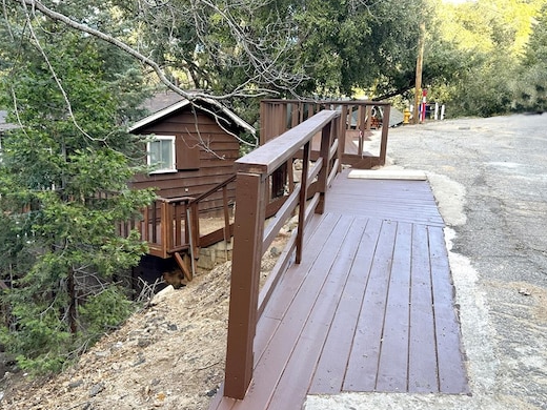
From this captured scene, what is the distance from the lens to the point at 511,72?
18.2 meters

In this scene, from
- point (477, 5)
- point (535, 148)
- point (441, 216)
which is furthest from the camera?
point (477, 5)

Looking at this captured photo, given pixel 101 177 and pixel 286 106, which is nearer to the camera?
pixel 101 177

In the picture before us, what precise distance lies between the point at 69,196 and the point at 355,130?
6.50m

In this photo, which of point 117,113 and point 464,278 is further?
point 117,113

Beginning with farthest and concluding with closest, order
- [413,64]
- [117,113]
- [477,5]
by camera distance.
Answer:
1. [477,5]
2. [413,64]
3. [117,113]

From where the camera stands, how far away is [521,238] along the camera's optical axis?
3.94 meters

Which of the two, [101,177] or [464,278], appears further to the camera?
[101,177]

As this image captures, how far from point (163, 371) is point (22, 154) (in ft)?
11.4

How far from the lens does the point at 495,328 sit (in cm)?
242

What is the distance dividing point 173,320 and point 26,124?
2.81 metres

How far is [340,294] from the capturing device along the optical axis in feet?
8.65

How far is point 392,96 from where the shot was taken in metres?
19.6

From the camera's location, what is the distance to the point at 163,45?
813cm

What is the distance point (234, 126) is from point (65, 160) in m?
6.91

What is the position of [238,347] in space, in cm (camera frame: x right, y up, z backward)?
(-13, -54, -164)

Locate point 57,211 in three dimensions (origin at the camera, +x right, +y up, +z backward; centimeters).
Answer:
(-230, -7, -458)

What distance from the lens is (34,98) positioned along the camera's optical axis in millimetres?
4723

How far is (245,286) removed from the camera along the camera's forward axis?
5.12 ft

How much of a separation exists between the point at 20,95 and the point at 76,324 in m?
2.68

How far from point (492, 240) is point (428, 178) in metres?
2.43

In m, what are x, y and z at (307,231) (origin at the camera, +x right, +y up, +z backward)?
(0.28, -0.23, -3.66)

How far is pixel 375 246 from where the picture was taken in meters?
3.48
